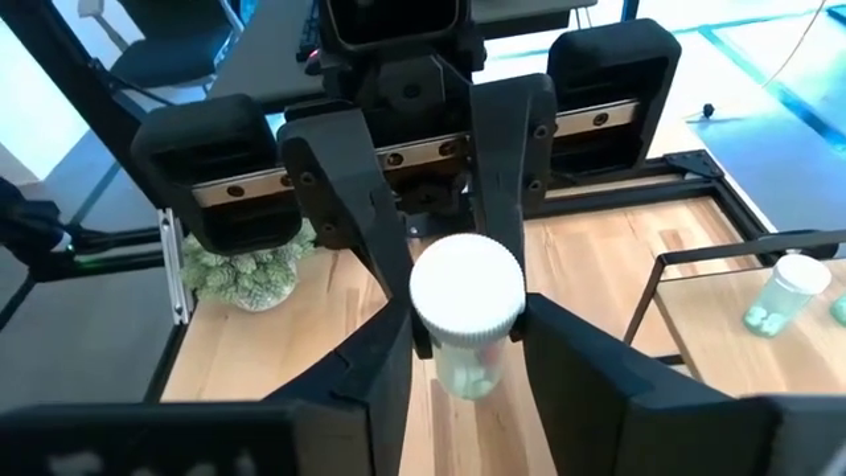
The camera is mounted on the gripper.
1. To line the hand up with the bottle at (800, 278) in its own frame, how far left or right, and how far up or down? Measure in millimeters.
Move the gripper 217 millimeters to the right and 59 millimeters down.
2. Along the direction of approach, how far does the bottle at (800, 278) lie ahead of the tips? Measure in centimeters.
It's 14.1 centimeters.
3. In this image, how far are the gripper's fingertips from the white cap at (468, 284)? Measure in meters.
approx 0.012 meters
